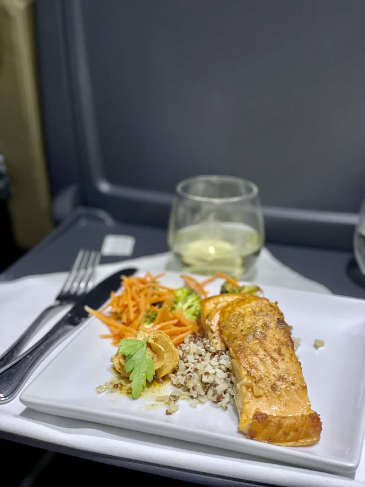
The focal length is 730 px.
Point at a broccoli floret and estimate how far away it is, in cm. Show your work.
Pixel: (238, 289)
Endpoints: (220, 288), (259, 289)
Size in pixels = sqrt((259 - 220)**2 + (289 - 288)**2) = 39 px
Real size ~ 3.0 cm
Distance from the camera = focal length * real size / size in pixels = 730 * 3.0 / 39 = 56.2 cm
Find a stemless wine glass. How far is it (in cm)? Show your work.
Pixel: (216, 225)
Endpoints: (209, 175), (225, 272)
Size in pixels = sqrt((225 - 209)**2 + (272 - 175)**2) = 98 px
Real size ~ 8.8 cm
Distance from the camera = focal length * real size / size in pixels = 730 * 8.8 / 98 = 65.6 cm
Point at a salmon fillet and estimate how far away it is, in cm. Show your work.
Pixel: (262, 369)
Endpoints: (228, 296), (297, 444)
Size in pixels = sqrt((297 - 228)**2 + (444 - 296)**2) = 163 px
Real size ~ 10.4 cm
Distance from the camera = focal length * real size / size in pixels = 730 * 10.4 / 163 = 46.6 cm
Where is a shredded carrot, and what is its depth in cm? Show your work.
Pixel: (144, 303)
Endpoints: (90, 313), (206, 295)
Size in pixels = sqrt((206 - 90)**2 + (313 - 295)**2) = 117 px
Real size ~ 8.9 cm
Distance from the camera = focal length * real size / size in pixels = 730 * 8.9 / 117 = 55.5 cm
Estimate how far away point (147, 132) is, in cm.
74.2
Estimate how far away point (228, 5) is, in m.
0.659
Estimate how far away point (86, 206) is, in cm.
80.8
